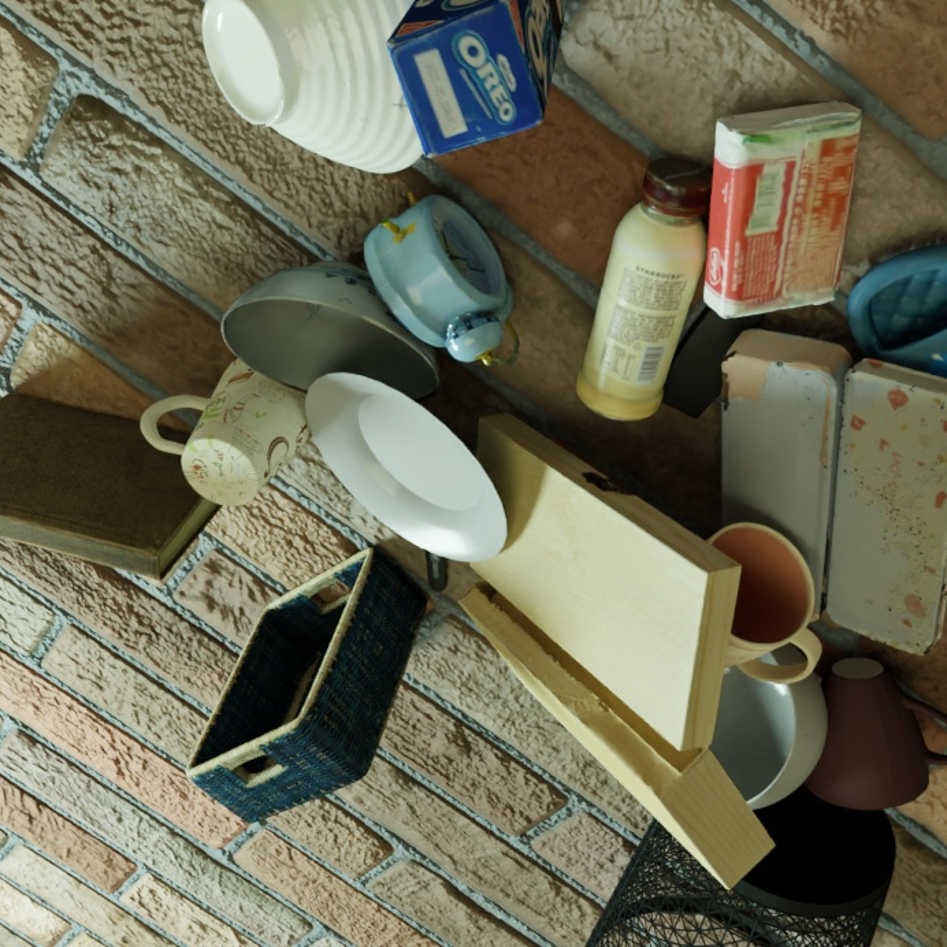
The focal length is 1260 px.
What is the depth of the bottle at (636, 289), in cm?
76.7
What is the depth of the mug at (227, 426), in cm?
91.0
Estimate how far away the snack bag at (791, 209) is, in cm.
70.8
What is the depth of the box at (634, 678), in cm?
83.9
